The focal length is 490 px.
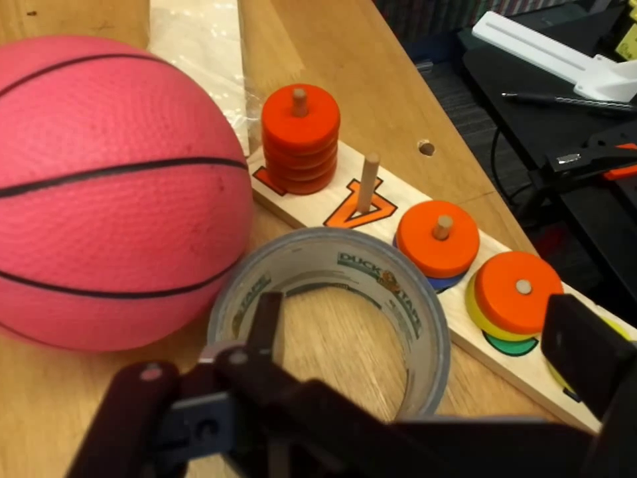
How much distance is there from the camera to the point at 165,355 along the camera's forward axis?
0.23 m

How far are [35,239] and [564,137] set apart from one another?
0.45 m

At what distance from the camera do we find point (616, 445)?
7.9 cm

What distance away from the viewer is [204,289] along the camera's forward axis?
0.17 meters

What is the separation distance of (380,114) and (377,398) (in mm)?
165

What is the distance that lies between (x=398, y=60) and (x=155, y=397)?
0.27m

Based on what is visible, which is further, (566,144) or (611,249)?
(566,144)

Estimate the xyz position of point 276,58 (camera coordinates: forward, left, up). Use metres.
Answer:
(0.314, 0.027, 0.116)

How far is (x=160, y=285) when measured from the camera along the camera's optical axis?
6.17 inches

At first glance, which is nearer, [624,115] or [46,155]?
[46,155]

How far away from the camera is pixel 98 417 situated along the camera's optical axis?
9.4 centimetres

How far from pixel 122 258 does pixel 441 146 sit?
0.20 meters

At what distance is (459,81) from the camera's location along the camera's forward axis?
4.994 feet

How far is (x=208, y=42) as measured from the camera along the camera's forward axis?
284 mm

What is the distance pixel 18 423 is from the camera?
0.691 ft

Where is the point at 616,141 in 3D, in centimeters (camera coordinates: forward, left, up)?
(44.0, -27.0, 8.8)

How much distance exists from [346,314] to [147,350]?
9.4 cm

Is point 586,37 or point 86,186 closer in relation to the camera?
point 86,186

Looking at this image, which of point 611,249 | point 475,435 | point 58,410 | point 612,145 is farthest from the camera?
point 612,145

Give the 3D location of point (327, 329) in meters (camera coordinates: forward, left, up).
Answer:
(0.231, -0.004, -0.043)

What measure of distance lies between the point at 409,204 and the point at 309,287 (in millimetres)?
66

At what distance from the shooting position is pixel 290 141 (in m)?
0.22

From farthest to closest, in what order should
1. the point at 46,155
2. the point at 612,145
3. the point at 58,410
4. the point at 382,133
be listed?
the point at 612,145, the point at 382,133, the point at 58,410, the point at 46,155
